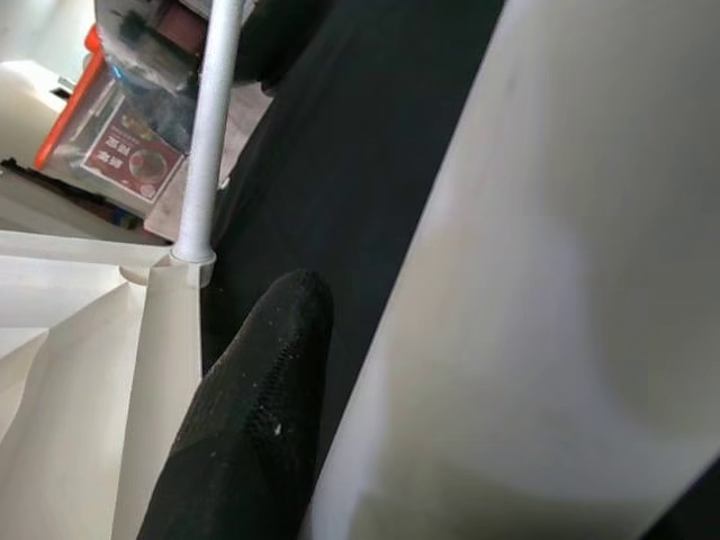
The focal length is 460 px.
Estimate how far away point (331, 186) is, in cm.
42.6
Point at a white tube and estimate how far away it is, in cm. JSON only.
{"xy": [191, 248], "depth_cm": 59.1}
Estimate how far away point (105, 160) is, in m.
1.121
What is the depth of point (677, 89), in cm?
7.8
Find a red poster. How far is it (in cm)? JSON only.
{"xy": [128, 156], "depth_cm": 113.5}
